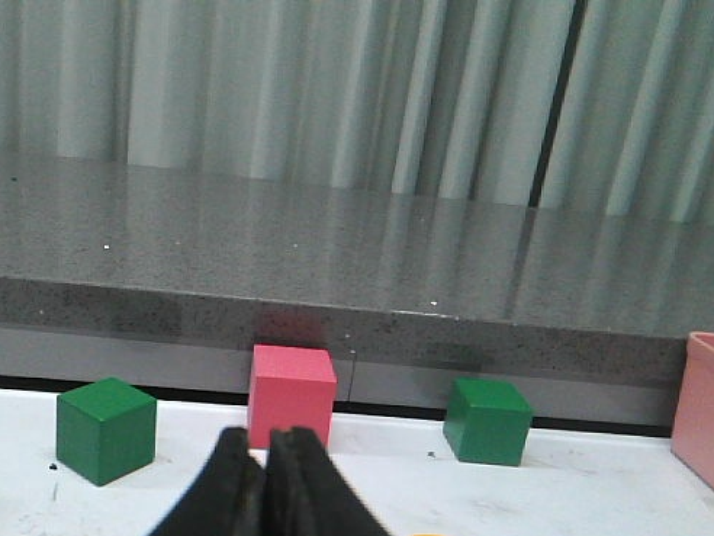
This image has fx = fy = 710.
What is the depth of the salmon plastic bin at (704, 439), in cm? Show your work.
Real size ≈ 11.6 cm
Edge pixels: (705, 333), (705, 480)
Apparent size = 480 - 333 = 147 px
Depth = focal length × real size / apparent size = 710 × 11.6 / 147 = 56.0 cm
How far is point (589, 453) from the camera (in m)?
0.58
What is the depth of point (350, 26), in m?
1.09
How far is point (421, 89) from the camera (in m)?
1.13
